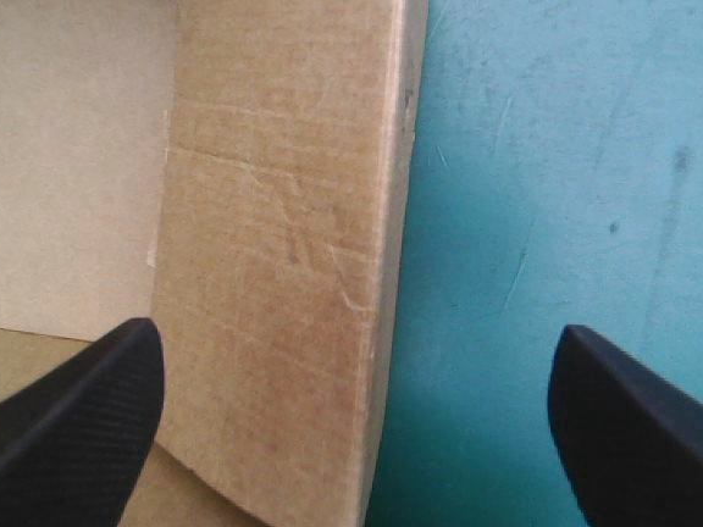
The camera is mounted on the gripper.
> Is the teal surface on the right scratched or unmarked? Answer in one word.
Scratched
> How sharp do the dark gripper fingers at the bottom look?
They look blurry and out of focus.
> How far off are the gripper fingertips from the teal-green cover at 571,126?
167 millimetres
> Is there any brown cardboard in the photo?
Yes, there is brown cardboard on the left side.
